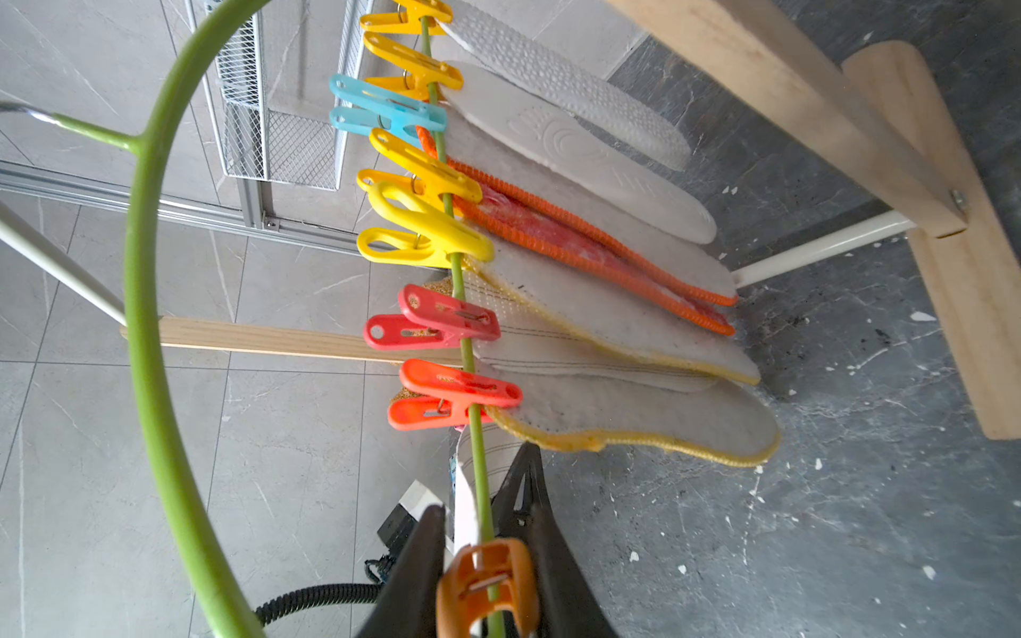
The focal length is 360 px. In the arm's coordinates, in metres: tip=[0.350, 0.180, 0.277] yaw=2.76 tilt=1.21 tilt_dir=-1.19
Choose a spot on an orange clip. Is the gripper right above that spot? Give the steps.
Orange clip: at (485, 586)
Where the gripper would land: (876, 474)
Gap right in the picture ≈ 0.010 m (as if seen from straight overhead; perspective puts the point's pixel left of the landing spot)
Gap up in the picture ≈ -0.010 m
Picture right, in the arm's axes = (cos(yaw), sin(yaw)) = (cos(2.76), sin(2.76)) = (-0.928, 0.372)
Picture up, in the arm's axes = (-sin(yaw), cos(yaw)) = (-0.372, -0.928)
Move = gap right * picture right + gap up * picture up = 0.010 * (-0.928, 0.372) + (-0.010) * (-0.372, -0.928) = (-0.006, 0.013) m
Goal = tip + move = (0.350, 0.180) + (-0.006, 0.013) = (0.344, 0.193) m
Length of the move = sqrt((-0.006)^2 + 0.013^2) = 0.014 m
Lined up (within 0.02 m)? 0.014 < 0.02, so yes
